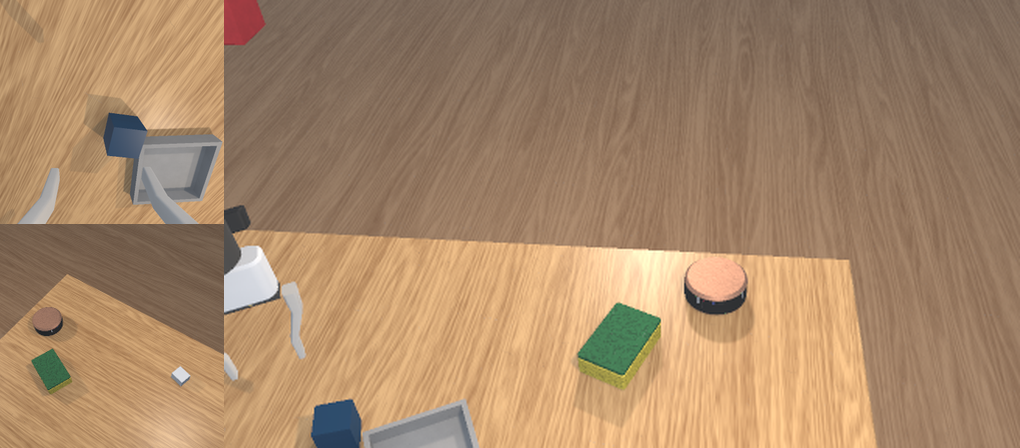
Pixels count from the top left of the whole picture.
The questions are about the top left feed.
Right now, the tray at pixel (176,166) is 21.3 centimeters from the gripper tips.
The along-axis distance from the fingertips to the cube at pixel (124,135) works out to 8.2 centimeters.
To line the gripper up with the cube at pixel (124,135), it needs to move 3.5 centimeters right.
